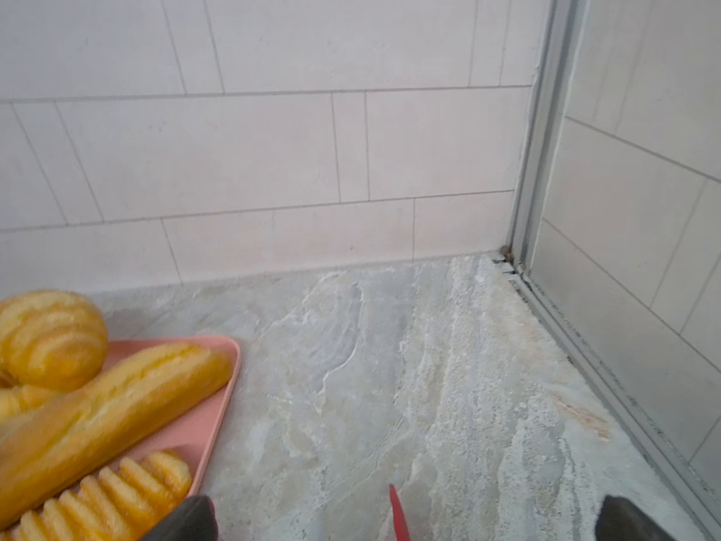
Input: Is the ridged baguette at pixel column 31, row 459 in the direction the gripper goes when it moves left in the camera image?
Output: yes
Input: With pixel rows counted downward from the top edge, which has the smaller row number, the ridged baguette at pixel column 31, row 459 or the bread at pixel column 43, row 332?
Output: the bread
